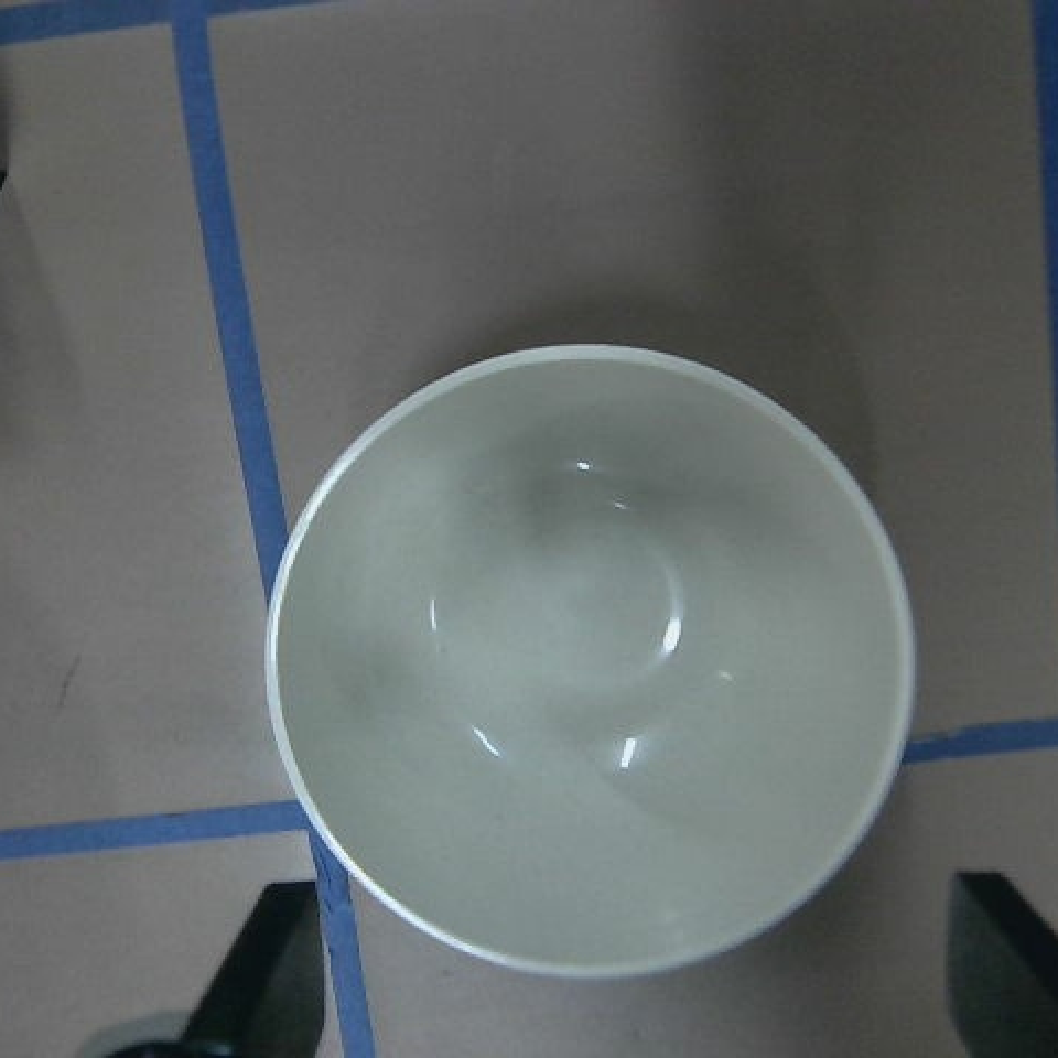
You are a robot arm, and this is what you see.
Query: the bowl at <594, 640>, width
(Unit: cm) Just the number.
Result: 15.2
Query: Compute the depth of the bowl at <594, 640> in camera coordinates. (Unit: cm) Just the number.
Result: 31.0
